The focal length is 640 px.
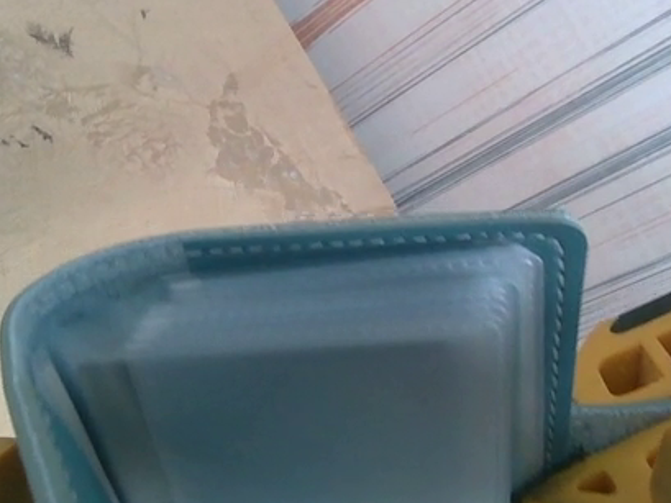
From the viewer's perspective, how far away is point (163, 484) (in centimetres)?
8.9

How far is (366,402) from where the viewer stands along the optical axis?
88mm

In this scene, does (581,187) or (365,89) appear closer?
(581,187)

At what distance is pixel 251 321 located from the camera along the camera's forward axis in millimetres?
84

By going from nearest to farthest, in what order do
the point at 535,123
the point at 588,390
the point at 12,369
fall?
1. the point at 12,369
2. the point at 588,390
3. the point at 535,123

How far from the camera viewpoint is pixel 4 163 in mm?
319

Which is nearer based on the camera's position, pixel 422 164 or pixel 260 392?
pixel 260 392

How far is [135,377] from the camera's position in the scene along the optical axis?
3.17 inches

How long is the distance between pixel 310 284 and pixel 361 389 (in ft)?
0.051

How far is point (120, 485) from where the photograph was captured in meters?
0.089

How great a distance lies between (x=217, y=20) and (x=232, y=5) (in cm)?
4.1

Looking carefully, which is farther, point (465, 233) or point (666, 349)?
point (666, 349)

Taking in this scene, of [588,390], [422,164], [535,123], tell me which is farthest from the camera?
[422,164]

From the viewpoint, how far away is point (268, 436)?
0.290 feet

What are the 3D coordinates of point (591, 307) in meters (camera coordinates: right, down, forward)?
(0.277, 0.060, 0.692)

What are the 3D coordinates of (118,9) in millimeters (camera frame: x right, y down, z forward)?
(-153, -172, 444)

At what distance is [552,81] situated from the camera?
640 mm

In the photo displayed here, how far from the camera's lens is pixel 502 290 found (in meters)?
0.086

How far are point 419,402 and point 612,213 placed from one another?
63.3 cm

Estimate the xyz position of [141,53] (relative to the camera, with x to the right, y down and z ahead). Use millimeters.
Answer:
(-136, -140, 444)

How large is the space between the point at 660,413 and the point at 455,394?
4.8 cm

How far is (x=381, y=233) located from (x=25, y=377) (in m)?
0.047

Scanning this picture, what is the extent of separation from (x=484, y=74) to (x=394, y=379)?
0.630 m
